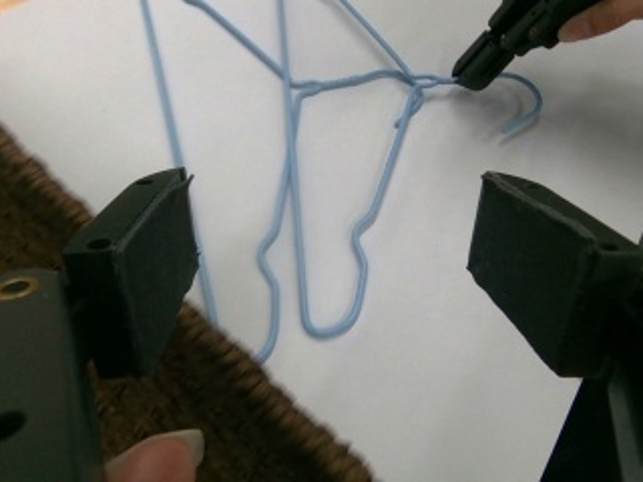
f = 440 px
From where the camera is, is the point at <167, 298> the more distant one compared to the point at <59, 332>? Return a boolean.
True
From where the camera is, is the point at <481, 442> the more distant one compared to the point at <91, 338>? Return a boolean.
True
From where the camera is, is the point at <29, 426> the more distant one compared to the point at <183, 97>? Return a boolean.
False
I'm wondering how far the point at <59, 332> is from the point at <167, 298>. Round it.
About 0.03 m apart.
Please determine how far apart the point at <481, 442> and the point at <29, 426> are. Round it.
The distance is about 0.23 m.
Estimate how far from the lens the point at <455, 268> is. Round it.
Close to 0.28 m.
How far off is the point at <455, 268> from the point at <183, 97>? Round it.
Approximately 0.23 m.
